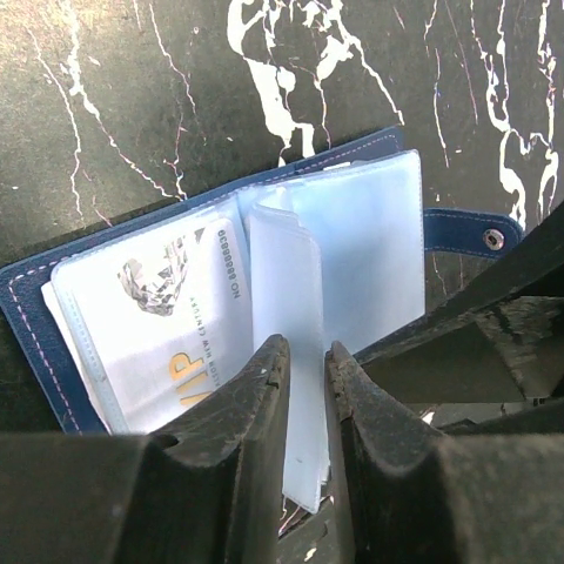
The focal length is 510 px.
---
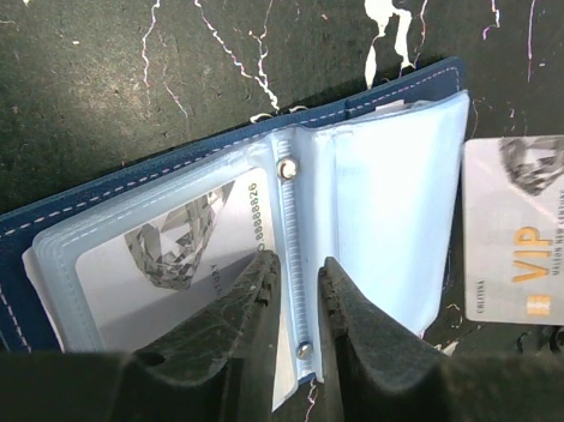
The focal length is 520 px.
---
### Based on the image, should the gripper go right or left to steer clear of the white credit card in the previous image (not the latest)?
Right

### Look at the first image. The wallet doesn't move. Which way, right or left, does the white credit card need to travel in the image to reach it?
Right

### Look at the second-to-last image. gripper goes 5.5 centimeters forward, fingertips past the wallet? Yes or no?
Yes

